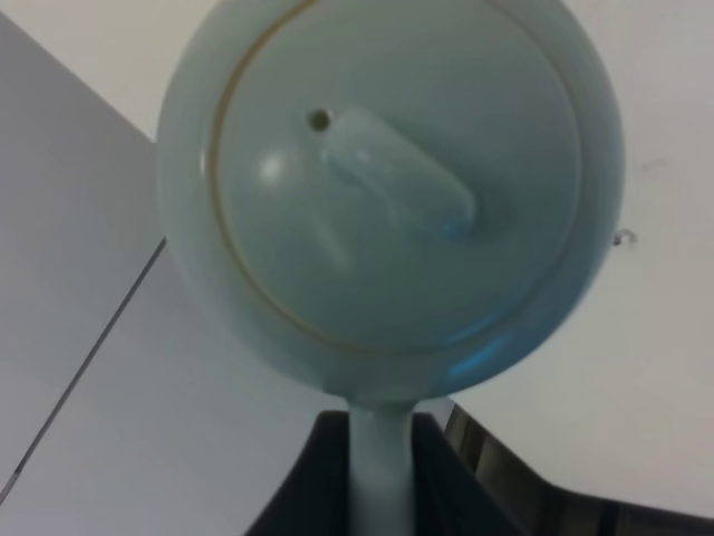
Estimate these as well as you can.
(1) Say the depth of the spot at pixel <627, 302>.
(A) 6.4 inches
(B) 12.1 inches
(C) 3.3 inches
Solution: (B) 12.1 inches
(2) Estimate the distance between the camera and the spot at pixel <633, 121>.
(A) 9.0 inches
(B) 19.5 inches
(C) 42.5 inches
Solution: (A) 9.0 inches
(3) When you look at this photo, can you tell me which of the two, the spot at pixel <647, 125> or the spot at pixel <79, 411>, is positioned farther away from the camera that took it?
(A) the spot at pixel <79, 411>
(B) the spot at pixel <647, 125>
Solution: (A) the spot at pixel <79, 411>
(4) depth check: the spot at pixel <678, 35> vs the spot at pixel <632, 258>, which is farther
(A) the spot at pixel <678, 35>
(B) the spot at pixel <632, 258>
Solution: (B) the spot at pixel <632, 258>
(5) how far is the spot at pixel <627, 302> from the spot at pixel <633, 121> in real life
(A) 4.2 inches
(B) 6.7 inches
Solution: (A) 4.2 inches
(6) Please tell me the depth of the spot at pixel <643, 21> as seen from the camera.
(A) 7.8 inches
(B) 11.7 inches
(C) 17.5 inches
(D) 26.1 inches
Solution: (A) 7.8 inches
